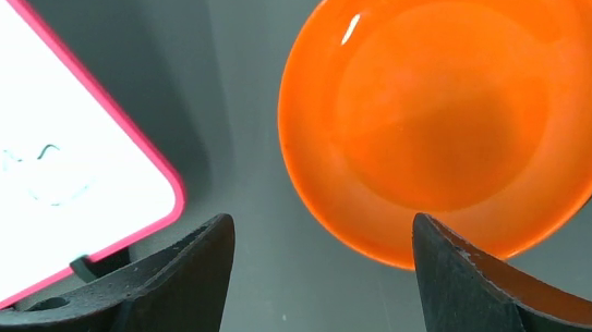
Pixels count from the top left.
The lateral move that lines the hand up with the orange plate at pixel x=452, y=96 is 2.4 inches to the right.
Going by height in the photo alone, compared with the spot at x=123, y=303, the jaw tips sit higher.
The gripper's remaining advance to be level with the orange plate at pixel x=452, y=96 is 3.0 inches.
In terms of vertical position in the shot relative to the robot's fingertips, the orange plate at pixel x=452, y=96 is further up.
